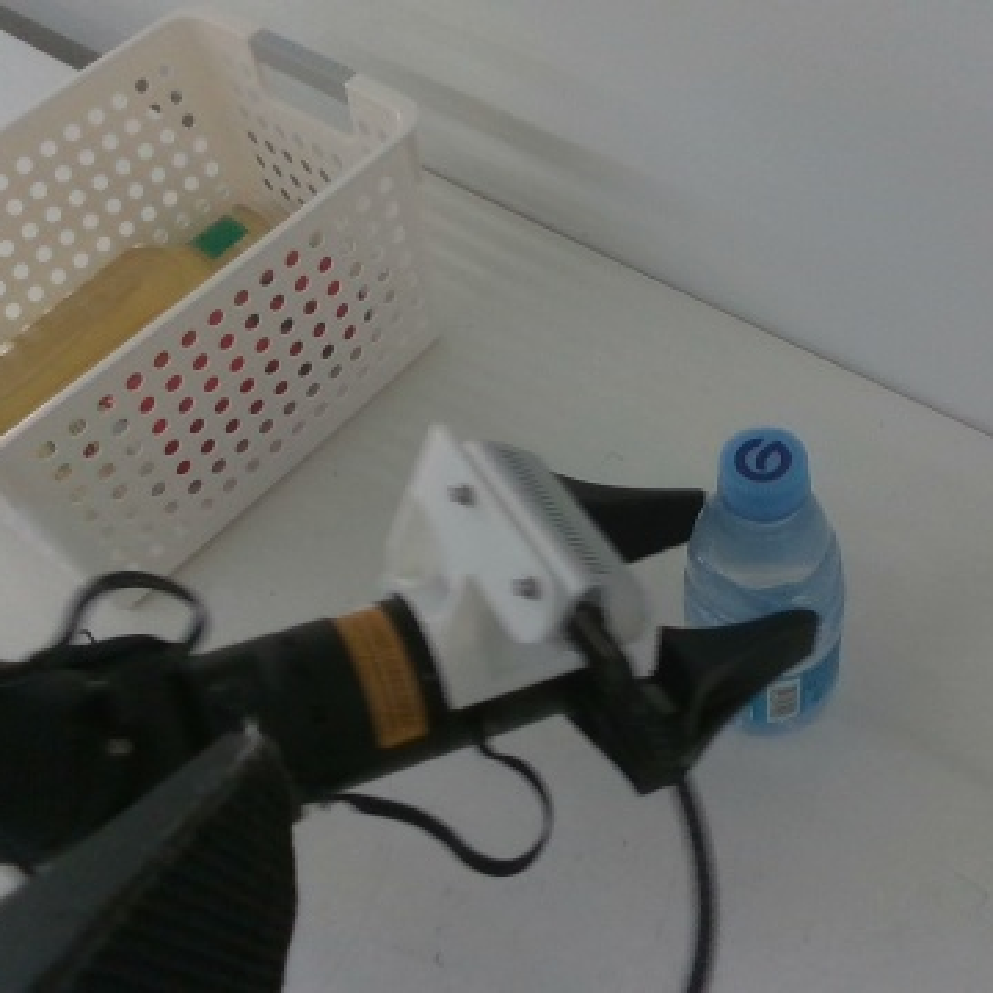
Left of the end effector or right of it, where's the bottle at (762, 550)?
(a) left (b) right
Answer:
b
